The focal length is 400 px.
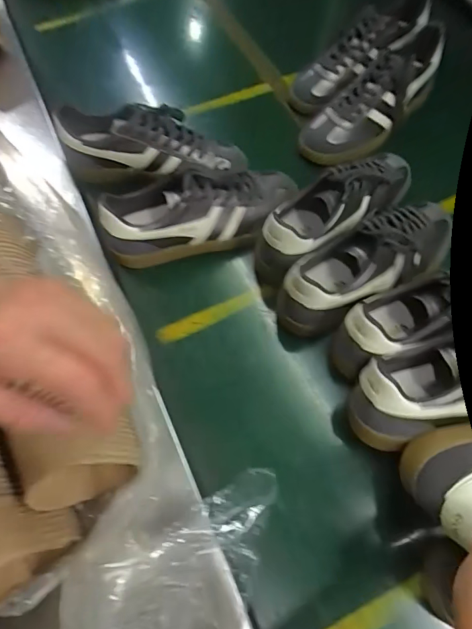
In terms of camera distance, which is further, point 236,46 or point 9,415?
point 236,46

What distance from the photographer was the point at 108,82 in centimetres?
81.1

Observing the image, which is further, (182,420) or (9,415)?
(182,420)

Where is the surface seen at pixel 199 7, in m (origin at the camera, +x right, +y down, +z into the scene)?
(-0.083, -0.698, 0.919)

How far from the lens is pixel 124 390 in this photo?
221mm

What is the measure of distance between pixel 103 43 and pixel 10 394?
818mm

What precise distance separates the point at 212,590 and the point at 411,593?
0.624 feet

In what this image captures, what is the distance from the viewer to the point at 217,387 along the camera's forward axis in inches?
19.18

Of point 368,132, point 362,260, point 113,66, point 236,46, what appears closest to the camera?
point 362,260

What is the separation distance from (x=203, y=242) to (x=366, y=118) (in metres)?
0.31

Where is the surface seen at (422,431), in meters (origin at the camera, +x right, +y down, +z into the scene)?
(0.178, 0.112, 0.391)

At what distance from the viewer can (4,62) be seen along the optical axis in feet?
2.44

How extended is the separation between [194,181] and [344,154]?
0.26 meters

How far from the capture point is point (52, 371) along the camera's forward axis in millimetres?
185

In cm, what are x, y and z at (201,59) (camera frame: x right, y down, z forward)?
(-9.5, -70.5, 111.6)

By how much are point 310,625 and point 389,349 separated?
267 mm

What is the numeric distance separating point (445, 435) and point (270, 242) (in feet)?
0.90

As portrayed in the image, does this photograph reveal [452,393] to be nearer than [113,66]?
Yes

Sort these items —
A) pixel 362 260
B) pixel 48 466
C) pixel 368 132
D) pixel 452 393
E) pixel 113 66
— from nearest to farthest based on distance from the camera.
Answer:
pixel 48 466
pixel 452 393
pixel 362 260
pixel 368 132
pixel 113 66

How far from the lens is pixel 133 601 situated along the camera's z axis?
31.6cm

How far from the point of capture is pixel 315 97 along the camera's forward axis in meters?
0.65

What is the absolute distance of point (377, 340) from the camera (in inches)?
16.22

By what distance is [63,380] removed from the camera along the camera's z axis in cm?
18.8
